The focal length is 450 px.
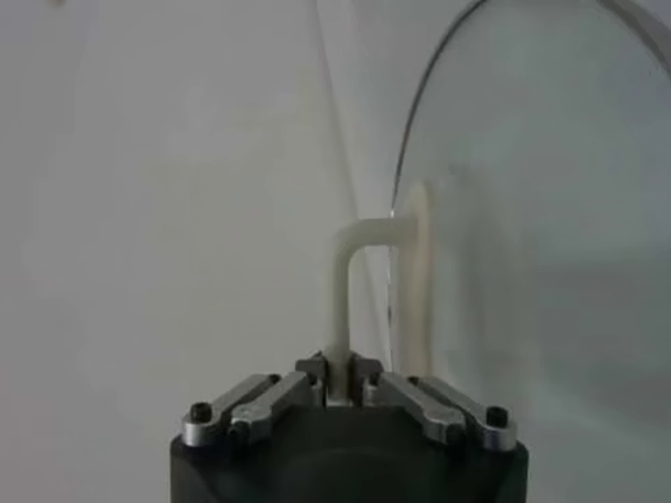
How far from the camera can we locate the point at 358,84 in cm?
41.8

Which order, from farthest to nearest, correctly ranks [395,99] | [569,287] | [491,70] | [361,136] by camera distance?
[361,136]
[395,99]
[491,70]
[569,287]

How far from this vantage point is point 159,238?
0.486 metres

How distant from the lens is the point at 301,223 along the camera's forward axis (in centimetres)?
51.2

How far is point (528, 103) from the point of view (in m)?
0.188

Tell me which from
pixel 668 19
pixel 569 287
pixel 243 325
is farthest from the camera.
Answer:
pixel 243 325

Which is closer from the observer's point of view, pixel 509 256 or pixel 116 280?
pixel 509 256

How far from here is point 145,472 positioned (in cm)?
45.4

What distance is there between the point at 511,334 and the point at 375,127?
0.224 metres

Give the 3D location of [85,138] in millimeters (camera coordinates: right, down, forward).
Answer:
(-279, -125, 488)

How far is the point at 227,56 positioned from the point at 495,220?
0.418 meters

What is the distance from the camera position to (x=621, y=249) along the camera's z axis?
6.13 inches

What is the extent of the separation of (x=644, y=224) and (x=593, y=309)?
0.139 ft

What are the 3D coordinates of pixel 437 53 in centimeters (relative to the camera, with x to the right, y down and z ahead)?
(5.7, -11.0, 25.2)

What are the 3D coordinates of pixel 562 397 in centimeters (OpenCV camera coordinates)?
(10.1, 6.5, 20.3)

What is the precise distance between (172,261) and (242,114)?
187 mm

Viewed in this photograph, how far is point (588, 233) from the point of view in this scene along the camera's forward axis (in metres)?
0.169

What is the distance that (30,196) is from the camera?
47.2 cm

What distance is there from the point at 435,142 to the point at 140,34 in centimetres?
41.4

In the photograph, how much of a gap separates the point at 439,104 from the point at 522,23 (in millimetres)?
82

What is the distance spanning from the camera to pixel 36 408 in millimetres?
446

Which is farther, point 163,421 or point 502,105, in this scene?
point 163,421

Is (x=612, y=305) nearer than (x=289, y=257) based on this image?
Yes
